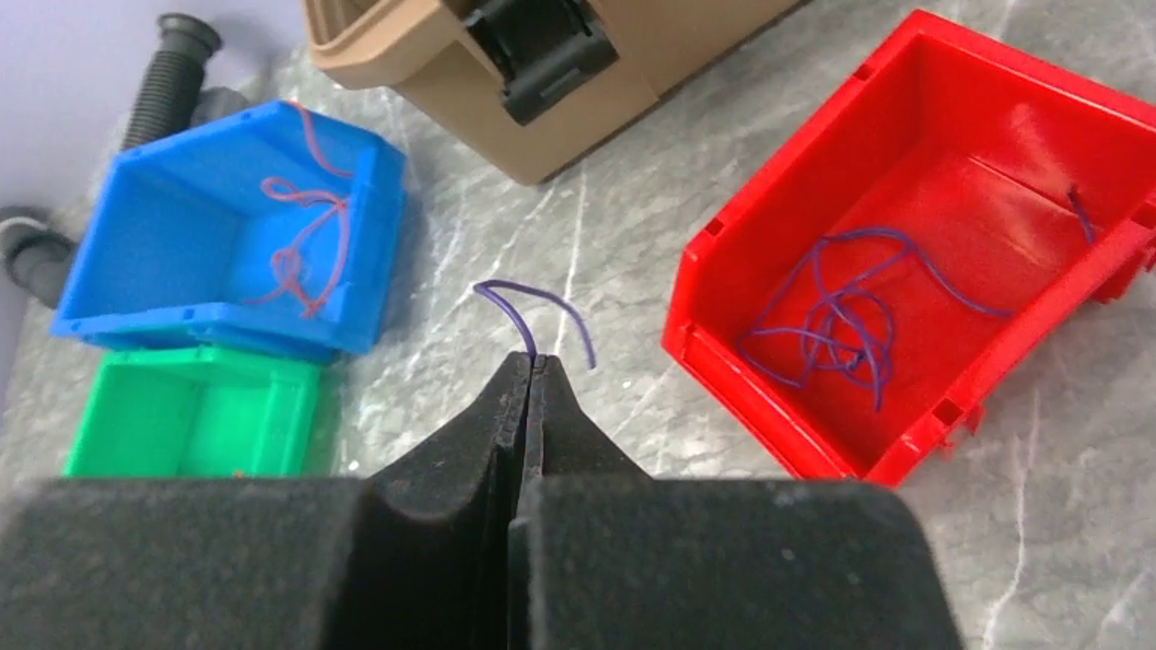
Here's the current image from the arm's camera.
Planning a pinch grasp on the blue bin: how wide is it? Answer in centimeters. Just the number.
16.0
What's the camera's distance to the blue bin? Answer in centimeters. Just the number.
54.4
